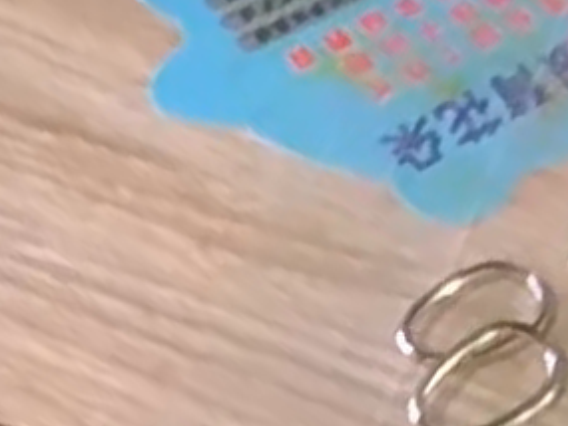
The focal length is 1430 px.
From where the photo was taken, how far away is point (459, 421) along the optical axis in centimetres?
28.2

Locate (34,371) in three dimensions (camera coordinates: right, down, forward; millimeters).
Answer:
(-49, 32, 287)

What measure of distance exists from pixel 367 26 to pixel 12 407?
0.402 ft

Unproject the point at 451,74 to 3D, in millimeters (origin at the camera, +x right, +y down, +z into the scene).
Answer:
(39, -32, 329)

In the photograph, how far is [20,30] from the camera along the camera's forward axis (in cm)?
33.4

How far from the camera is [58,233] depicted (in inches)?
11.99

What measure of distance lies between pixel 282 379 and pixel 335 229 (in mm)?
37

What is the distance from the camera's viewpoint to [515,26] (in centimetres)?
33.6

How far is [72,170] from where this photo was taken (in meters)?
0.313

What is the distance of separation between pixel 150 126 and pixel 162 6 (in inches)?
1.37

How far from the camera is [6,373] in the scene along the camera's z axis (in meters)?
0.287

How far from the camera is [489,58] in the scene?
1.087ft

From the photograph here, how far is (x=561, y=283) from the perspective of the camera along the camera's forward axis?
297 millimetres

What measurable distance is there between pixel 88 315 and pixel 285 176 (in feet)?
0.176

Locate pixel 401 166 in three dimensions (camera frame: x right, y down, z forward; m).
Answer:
(0.026, -0.010, 0.315)

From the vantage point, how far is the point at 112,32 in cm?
33.5

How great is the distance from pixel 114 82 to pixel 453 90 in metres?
0.077

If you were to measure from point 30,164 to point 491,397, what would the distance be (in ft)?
0.366
